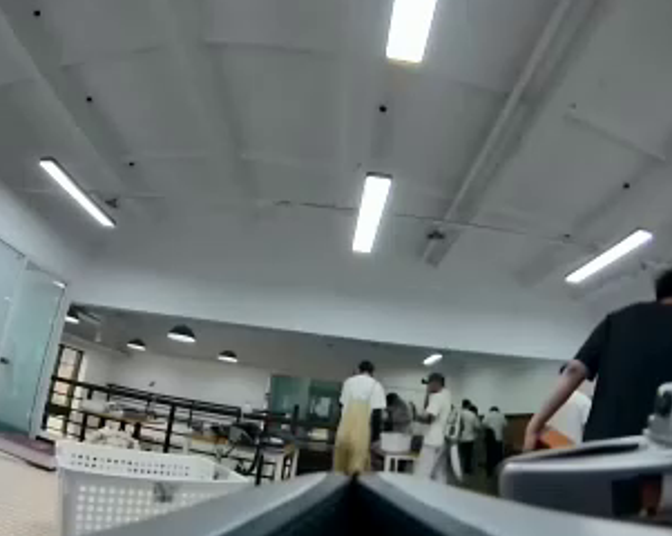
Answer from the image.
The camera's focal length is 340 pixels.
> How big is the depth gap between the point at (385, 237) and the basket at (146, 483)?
Approximately 4.25 m
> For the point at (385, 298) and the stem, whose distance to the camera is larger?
There isn't a stem in this view.
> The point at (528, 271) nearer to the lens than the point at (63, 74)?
No
